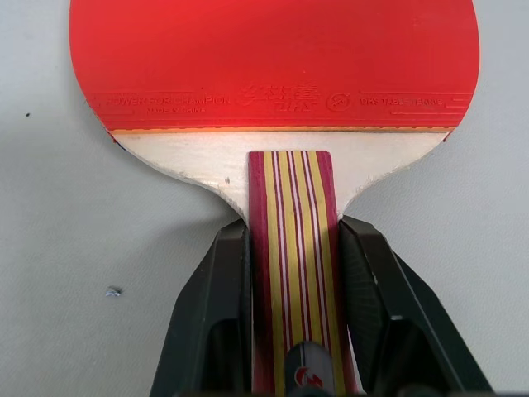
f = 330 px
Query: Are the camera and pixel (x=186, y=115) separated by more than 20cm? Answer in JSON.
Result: {"estimate": false}
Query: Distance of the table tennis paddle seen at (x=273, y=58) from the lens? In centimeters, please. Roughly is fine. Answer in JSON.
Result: {"estimate_cm": 11}
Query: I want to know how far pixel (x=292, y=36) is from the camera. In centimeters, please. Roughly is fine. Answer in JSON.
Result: {"estimate_cm": 11}
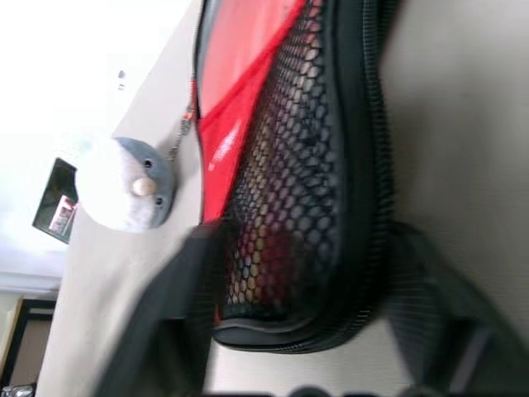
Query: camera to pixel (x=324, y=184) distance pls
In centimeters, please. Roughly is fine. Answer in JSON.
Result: {"estimate_cm": 9}
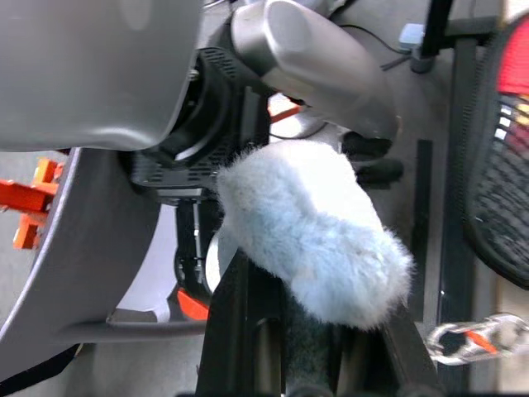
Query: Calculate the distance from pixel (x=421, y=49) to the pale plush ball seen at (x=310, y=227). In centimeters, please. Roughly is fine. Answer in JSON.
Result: {"estimate_cm": 120}
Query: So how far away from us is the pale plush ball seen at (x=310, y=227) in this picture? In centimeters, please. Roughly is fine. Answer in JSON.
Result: {"estimate_cm": 6}
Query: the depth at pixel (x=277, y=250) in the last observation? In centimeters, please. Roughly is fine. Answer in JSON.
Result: {"estimate_cm": 7}
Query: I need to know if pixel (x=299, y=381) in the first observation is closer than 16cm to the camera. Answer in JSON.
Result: {"estimate": true}
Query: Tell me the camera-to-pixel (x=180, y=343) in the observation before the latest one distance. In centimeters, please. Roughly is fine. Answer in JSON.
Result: {"estimate_cm": 7}
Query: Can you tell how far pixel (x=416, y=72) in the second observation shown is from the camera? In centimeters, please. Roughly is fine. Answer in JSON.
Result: {"estimate_cm": 11}
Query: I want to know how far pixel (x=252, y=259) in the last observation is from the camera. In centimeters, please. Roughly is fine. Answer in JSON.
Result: {"estimate_cm": 7}
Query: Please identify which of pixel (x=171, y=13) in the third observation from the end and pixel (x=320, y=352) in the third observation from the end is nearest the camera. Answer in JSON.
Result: {"estimate": "pixel (x=320, y=352) in the third observation from the end"}
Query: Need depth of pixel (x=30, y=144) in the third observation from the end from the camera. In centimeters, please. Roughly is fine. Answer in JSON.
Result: {"estimate_cm": 11}
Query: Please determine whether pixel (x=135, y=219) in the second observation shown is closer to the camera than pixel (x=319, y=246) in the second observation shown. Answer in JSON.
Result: {"estimate": false}
